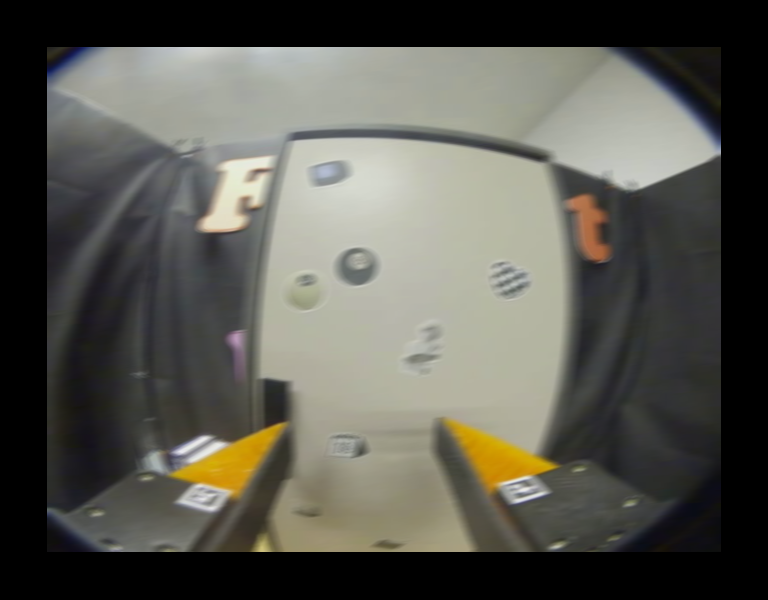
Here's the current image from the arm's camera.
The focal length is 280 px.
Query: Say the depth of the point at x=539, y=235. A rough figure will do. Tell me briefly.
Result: About 29 cm from the camera.
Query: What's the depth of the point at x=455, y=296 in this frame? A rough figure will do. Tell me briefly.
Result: Looks like 28 cm.
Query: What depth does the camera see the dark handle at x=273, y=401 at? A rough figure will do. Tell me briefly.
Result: Somewhere near 25 cm.
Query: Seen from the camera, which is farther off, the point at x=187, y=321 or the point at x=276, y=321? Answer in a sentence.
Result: I'd go with the point at x=187, y=321.
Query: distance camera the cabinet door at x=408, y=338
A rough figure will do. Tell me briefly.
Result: Estimated at 28 cm.
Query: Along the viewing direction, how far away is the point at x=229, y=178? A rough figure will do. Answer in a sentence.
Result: The camera is 76 cm from the point at x=229, y=178.
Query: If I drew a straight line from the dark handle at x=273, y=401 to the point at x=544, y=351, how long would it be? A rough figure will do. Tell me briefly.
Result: Straight line: 30 cm.
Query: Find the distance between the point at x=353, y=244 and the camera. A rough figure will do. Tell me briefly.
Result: 29 cm from the camera.
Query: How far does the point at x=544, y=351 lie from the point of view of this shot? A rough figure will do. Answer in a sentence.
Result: The depth is 27 cm.
